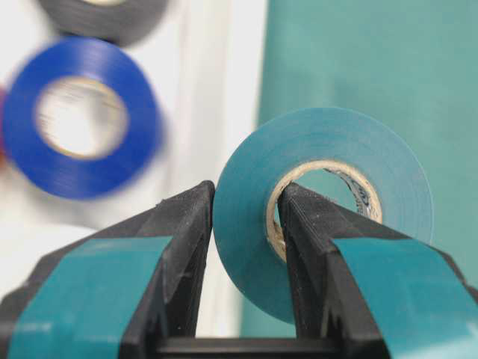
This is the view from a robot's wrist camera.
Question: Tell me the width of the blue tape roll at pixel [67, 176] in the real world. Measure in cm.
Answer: About 7.0 cm.

